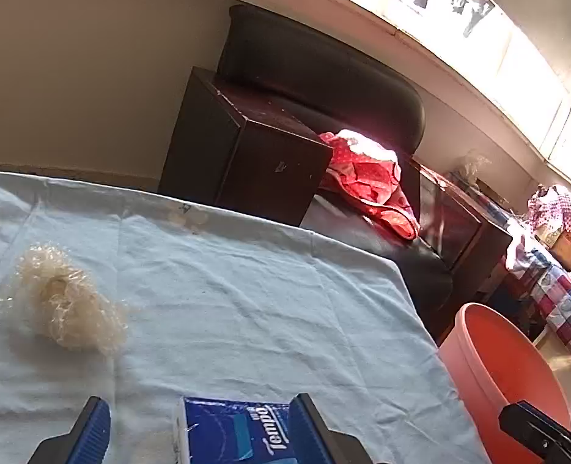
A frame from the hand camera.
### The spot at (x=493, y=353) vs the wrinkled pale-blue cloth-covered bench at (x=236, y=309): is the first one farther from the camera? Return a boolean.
True

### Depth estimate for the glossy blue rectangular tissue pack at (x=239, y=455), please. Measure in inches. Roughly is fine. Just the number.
6

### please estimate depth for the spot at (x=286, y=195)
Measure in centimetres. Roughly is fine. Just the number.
72

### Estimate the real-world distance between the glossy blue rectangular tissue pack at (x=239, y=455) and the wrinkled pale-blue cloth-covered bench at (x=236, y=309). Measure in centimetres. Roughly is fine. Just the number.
15

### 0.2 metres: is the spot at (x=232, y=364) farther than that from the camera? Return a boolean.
True

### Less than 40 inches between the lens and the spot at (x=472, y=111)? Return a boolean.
False

